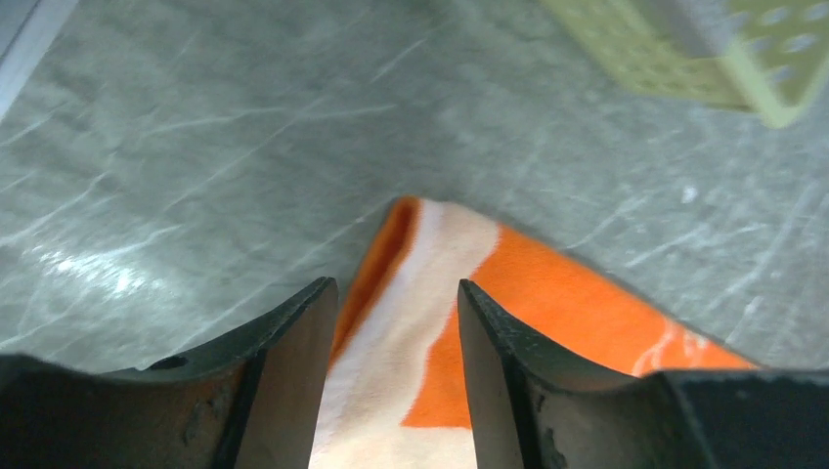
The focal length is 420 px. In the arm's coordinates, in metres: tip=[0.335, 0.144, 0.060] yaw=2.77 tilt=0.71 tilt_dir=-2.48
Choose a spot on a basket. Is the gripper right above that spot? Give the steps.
Basket: at (732, 54)
Where the gripper would land: (351, 241)
Gap right in the picture ≈ 0.116 m
Gap up in the picture ≈ 0.080 m
Picture right, in the arm's axes = (cos(yaw), sin(yaw)) = (cos(2.77), sin(2.77)) = (-0.932, 0.363)
Picture up, in the arm's axes = (-sin(yaw), cos(yaw)) = (-0.363, -0.932)
Move = gap right × picture right + gap up × picture up = 0.116 × (-0.932, 0.363) + 0.080 × (-0.363, -0.932) = (-0.137, -0.032) m
Goal = tip + move = (0.335, 0.144) + (-0.137, -0.032) = (0.198, 0.112) m
Distance to move = √((-0.137)² + (-0.032)²) = 0.141 m
Lined up (within 0.02 m)? 0.141 ≥ 0.02, so no
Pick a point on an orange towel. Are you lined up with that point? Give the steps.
Orange towel: at (392, 424)
Where the gripper would land: (351, 241)
Gap right in the picture ≈ 0.020 m
Gap up in the picture ≈ -0.108 m
Picture right, in the arm's axes = (cos(yaw), sin(yaw)) = (cos(2.77), sin(2.77)) = (-0.932, 0.363)
Picture up, in the arm's axes = (-sin(yaw), cos(yaw)) = (-0.363, -0.932)
Move = gap right × picture right + gap up × picture up = 0.020 × (-0.932, 0.363) + (-0.108) × (-0.363, -0.932) = (0.021, 0.108) m
Goal = tip + move = (0.335, 0.144) + (0.021, 0.108) = (0.356, 0.252) m
Distance to move = √(0.021² + 0.108²) = 0.110 m
Lined up (within 0.02 m)? 0.110 ≥ 0.02, so no
